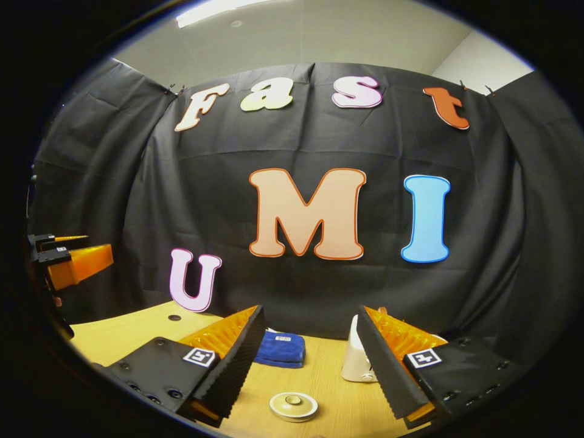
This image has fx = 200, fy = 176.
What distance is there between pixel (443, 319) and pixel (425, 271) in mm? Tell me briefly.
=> Looks like 218 mm.
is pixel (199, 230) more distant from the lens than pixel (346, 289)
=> yes
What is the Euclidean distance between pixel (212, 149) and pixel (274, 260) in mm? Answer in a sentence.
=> The distance is about 536 mm.
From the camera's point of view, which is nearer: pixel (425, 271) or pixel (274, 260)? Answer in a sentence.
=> That would be pixel (425, 271).
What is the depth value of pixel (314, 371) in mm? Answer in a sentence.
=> The camera is 365 mm from pixel (314, 371).
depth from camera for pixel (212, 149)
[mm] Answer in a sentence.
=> It's 694 mm away.
